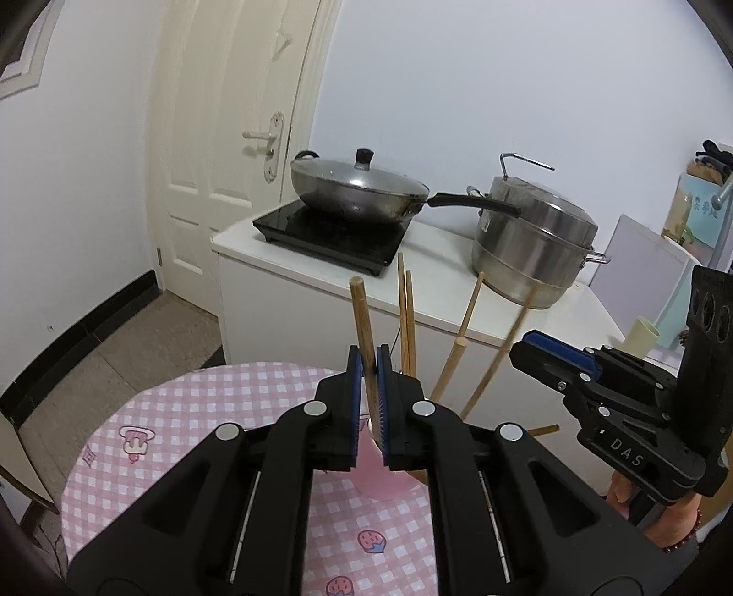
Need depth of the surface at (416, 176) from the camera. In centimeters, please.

81.5 cm

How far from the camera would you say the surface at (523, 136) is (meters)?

0.668 m

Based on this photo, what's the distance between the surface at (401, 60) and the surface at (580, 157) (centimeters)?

62.5 cm

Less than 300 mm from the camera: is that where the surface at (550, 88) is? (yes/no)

no

